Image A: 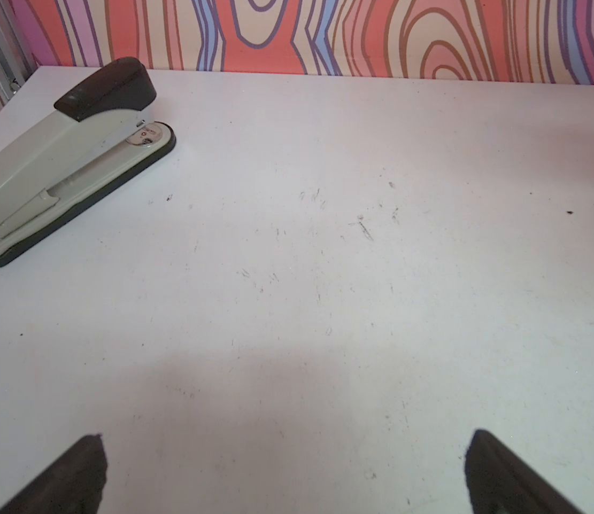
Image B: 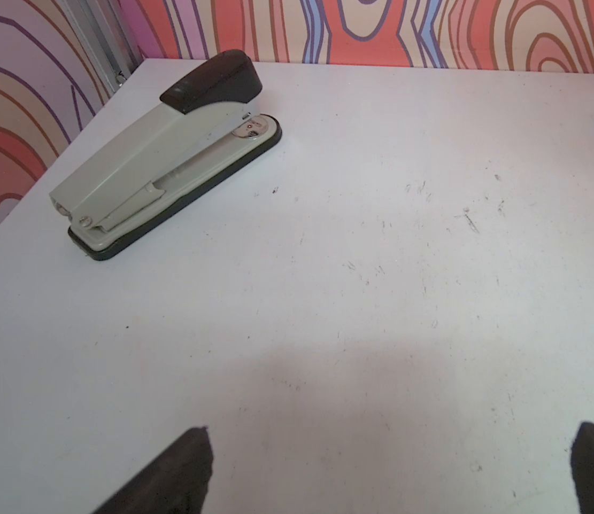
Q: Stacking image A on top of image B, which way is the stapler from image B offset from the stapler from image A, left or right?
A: Right
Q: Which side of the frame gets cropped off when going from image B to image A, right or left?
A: Left
